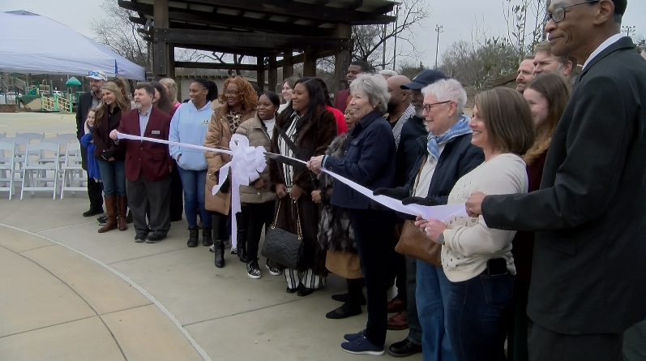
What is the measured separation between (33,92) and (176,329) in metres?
55.6

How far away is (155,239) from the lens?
19.9 feet

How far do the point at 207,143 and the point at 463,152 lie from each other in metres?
3.35

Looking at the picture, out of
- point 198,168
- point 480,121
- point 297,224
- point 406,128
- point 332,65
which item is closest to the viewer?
point 480,121

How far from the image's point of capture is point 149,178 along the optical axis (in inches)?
233

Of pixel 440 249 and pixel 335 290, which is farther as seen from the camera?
pixel 335 290

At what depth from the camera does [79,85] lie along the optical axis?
154 ft

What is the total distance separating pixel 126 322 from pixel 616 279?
3478 mm

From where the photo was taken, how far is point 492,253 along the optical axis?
211cm

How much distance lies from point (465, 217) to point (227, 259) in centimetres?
382

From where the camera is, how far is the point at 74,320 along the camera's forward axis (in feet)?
12.8

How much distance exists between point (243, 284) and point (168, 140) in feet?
7.07

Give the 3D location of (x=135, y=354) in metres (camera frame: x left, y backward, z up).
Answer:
(1.30, -3.41, -1.20)

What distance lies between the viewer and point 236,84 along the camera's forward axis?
16.8ft

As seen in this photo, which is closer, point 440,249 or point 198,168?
point 440,249

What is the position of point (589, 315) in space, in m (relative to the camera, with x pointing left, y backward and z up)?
(-0.88, -1.63, -0.45)

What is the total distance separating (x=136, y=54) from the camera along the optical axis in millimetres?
46188

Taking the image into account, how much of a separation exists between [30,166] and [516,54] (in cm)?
774

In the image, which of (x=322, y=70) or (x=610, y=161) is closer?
(x=610, y=161)

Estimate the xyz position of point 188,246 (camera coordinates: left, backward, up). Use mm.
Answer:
(1612, -5883, -786)

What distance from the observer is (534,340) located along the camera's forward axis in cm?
180

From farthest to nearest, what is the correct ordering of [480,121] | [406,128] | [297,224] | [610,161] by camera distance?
[297,224] > [406,128] > [480,121] > [610,161]

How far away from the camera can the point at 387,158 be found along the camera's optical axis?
335 cm
